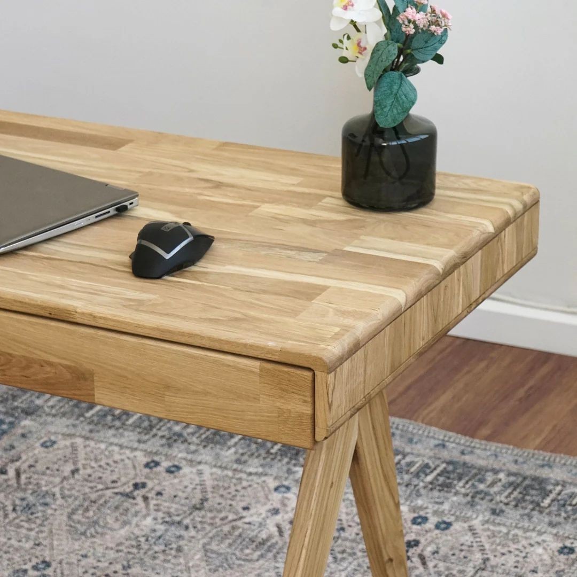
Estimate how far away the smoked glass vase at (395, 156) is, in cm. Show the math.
Edge pixels: (371, 113), (371, 210)
True size ≈ 14.6 cm
Size in pixels = 210 - 113 = 97 px
Focal length ≈ 2030 px
Depth = focal length * true size / size in pixels = 2030 * 14.6 / 97 = 305.5 cm
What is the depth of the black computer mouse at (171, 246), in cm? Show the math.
Edge pixels: (133, 249), (209, 249)
True size ≈ 10.7 cm
Size in pixels = 209 - 133 = 76 px
Depth = focal length * true size / size in pixels = 2030 * 10.7 / 76 = 285.8 cm
